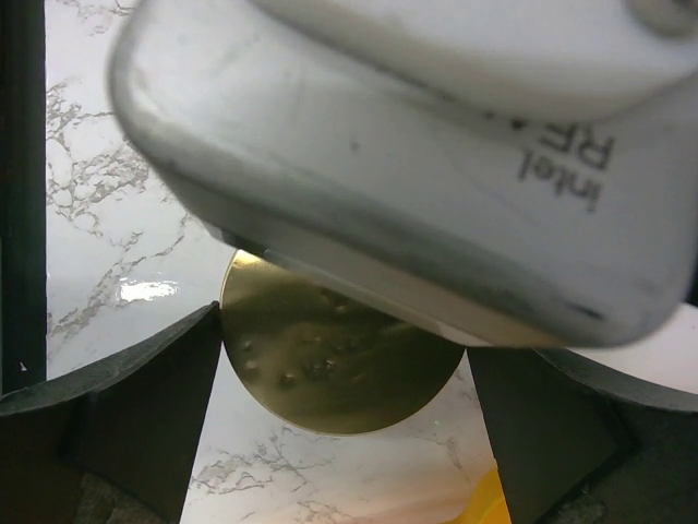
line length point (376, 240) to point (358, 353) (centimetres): 11.6
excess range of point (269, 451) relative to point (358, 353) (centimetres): 7.2
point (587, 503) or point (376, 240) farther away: point (587, 503)
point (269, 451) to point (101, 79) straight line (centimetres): 20.2
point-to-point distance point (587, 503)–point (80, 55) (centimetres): 26.4
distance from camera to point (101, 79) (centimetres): 20.8
